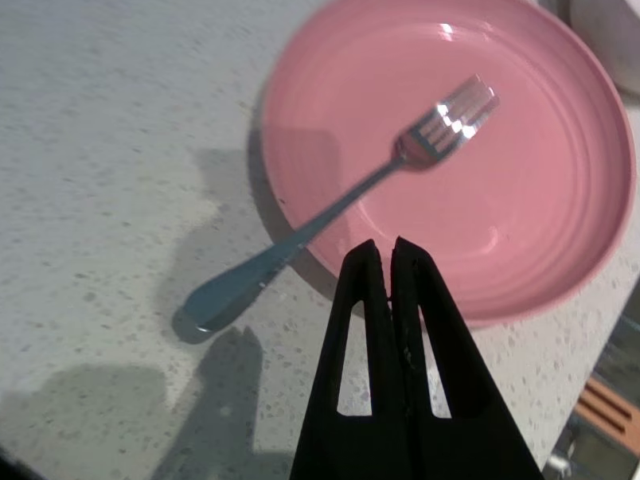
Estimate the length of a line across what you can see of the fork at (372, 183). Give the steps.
Physical span ≈ 20.3 cm
Opposite edges: (185, 328), (492, 91)
Apparent span = √((492 - 185)² + (328 - 91)²) = 388 px
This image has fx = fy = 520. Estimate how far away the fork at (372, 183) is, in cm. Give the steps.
Depth = focal length · physical span / apparent span = 520 · 20.3 / 388 = 27.2 cm
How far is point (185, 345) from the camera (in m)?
0.252
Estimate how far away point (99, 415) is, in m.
0.239
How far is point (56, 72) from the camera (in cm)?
27.3
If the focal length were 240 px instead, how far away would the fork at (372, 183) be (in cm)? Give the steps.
Depth = focal length · physical span / apparent span = 240 · 20.3 / 388 = 12.6 cm
